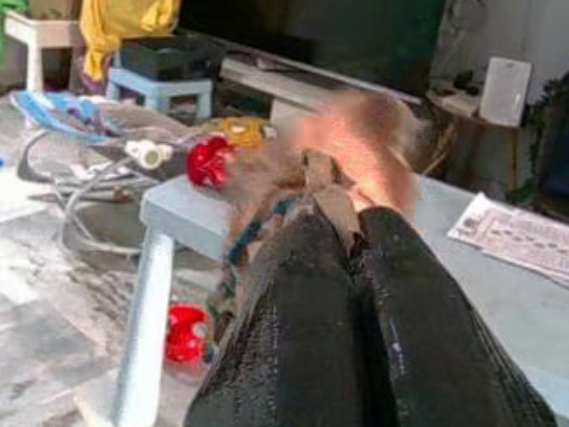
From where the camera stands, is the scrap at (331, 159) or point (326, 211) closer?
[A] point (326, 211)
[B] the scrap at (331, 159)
[A] point (326, 211)
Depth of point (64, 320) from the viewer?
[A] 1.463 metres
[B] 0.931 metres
[A] 1.463 metres
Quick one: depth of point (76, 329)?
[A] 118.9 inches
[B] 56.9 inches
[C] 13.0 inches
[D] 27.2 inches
[B] 56.9 inches
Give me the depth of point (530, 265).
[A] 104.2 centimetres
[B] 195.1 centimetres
[A] 104.2 centimetres
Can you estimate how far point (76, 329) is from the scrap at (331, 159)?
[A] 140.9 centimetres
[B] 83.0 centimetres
[A] 140.9 centimetres
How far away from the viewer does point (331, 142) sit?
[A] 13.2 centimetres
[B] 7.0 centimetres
[A] 13.2 centimetres
